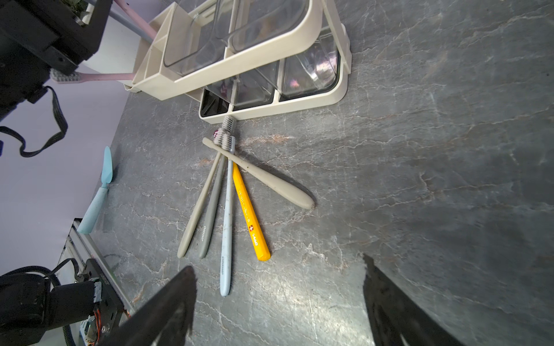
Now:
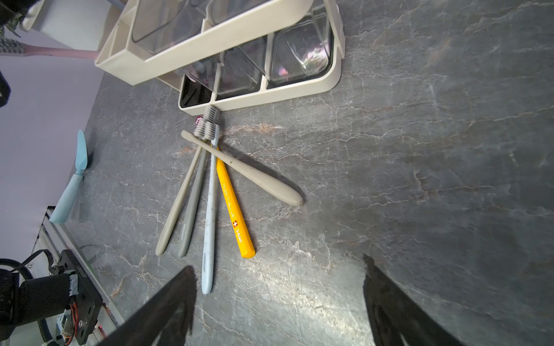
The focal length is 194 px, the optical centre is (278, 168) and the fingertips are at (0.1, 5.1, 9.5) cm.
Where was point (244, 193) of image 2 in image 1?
[259, 199]
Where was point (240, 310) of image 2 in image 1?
[256, 311]
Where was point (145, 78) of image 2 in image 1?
[174, 94]
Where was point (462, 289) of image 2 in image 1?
[472, 284]
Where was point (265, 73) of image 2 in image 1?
[278, 87]
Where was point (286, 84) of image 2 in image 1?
[296, 98]
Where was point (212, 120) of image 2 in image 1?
[229, 130]
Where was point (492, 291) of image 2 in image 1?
[502, 286]
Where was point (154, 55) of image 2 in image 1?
[183, 77]
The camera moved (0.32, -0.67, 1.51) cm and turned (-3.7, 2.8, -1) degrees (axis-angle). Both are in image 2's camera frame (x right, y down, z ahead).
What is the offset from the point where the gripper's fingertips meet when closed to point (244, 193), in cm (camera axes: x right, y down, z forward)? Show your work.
Same point in image 1: (259, 199)
Lens distortion: small
Corrected for the turn = (259, 199) rotated by (3.7, -2.8, 1) degrees = (249, 186)
Shift in y = 186 - 193 = -7 px, too small to triangulate
Depth by eye ≈ 22.1 cm
Right of the camera ≈ -3.9 cm
Down from the camera ≈ 2.7 cm
From the fingertips = (right, down, depth) - fingertips = (-3.9, 2.7, 22.1) - (0.1, 5.1, 9.5) = (-4.0, -2.4, 12.6) cm
Is that point where the fingertips would close? no
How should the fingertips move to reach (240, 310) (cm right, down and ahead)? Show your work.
Same point in image 1: (256, 311)
Lens distortion: small
Corrected for the turn = (256, 311) rotated by (3.7, -2.8, 1) degrees = (245, 293)
Shift in y = 293 - 310 = -17 px
Pixels from centre = 293 - 168 = 125 px
Depth = (focal length · move down - pixels from centre · move ahead) / shift = (194 · (-0.67) - 125 · 1.51) / (-17) = (-129.98 - 188.75) / (-17) = -318.73 / (-17) = 18.7 cm
Right of the camera ≈ -3.7 cm
Down from the camera ≈ 12.7 cm
From the fingertips = (right, down, depth) - fingertips = (-3.7, 12.7, 18.7) - (0.1, 5.1, 9.5) = (-3.8, 7.6, 9.2) cm
Is that point where the fingertips would close? no
